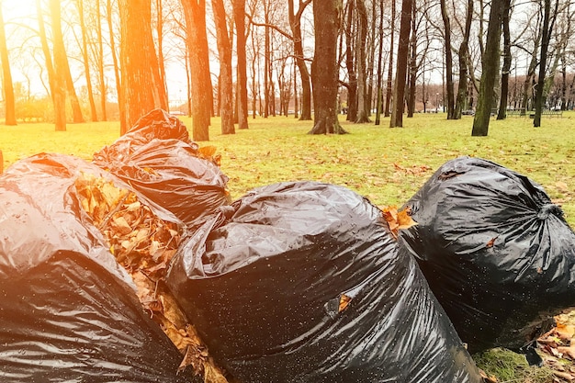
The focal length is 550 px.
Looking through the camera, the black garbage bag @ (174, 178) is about 2.01 m away.
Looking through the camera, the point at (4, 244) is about 1.30 m away.
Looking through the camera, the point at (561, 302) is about 1.56 m away.
